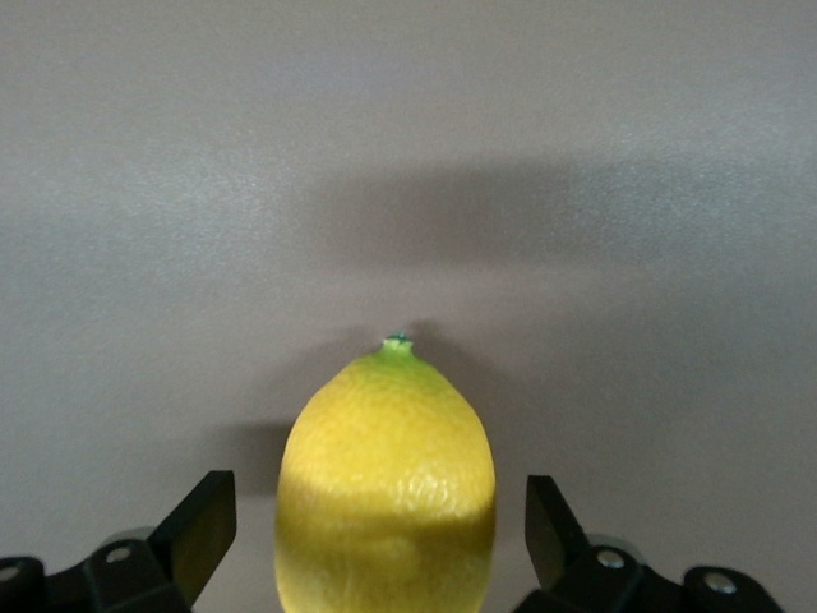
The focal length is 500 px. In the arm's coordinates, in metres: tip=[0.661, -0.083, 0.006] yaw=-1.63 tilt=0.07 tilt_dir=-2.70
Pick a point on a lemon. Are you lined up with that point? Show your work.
Lemon: pixel (386, 485)
Going straight down, the gripper lands at: (381, 499)
Error right in the image ~ 0.002 m
Error up in the image ~ 0.027 m
Image right, in the arm's axes = (cos(yaw), sin(yaw)) = (cos(-1.63), sin(-1.63)) = (-0.059, -0.998)
Image up, in the arm's axes = (-sin(yaw), cos(yaw)) = (0.998, -0.059)
Move = error right * image right + error up * image up = 0.002 * (-0.059, -0.998) + 0.027 * (0.998, -0.059) = (0.027, -0.004) m
Target = tip + move = (0.661, -0.083) + (0.027, -0.004) = (0.688, -0.087) m
Distance to move = sqrt(0.027**2 + (-0.004)**2) = 0.027 m
Lined up (within 0.02 m)? 0.027 >= 0.02, so no
